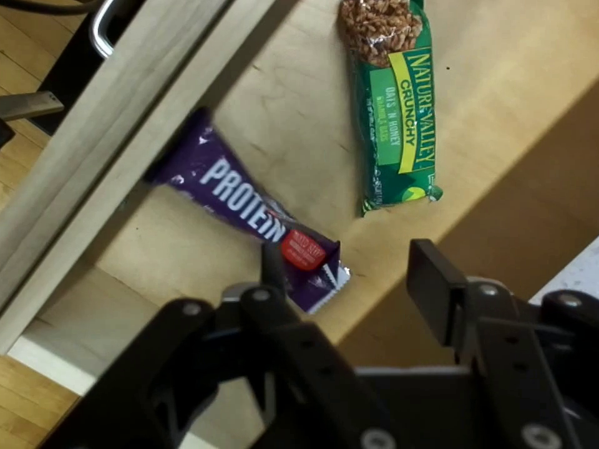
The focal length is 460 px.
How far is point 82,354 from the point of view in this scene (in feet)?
0.723

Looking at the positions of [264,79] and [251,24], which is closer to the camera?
[251,24]

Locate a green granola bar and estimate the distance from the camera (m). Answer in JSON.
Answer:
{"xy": [397, 118], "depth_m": 0.256}

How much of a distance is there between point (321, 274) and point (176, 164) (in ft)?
0.358

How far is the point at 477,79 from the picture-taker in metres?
0.280

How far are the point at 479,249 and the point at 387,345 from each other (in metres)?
0.093

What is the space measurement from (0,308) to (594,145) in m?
0.345

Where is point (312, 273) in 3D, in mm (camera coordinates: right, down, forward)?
(8, 30, 280)

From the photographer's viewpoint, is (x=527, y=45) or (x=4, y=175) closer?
(x=527, y=45)

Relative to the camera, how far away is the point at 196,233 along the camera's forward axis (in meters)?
0.291

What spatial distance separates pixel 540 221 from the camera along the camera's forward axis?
317 mm

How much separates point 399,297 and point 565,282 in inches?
5.64

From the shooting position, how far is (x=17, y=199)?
163 mm

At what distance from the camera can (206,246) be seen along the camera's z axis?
294 mm

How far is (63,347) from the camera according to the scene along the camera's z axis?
0.216 m

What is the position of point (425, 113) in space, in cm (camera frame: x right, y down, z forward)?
(6.9, -6.2, 25.8)

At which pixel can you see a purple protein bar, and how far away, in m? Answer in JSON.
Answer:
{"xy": [251, 209], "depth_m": 0.267}

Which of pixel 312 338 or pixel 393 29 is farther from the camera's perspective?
pixel 393 29

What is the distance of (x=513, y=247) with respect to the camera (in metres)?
0.321
